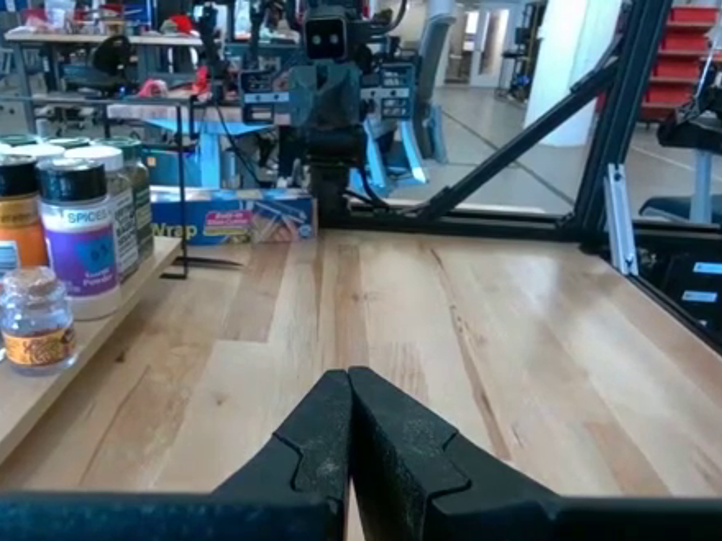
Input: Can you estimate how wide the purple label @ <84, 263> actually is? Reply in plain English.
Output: I'd put it at 4.3 centimeters.
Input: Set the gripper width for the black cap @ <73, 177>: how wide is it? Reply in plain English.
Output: Something like 4.0 centimeters.
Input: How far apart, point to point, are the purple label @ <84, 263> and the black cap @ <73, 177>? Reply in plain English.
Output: Just about 6.0 centimeters.
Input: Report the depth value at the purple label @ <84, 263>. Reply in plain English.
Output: I'd say 37.2 centimeters.
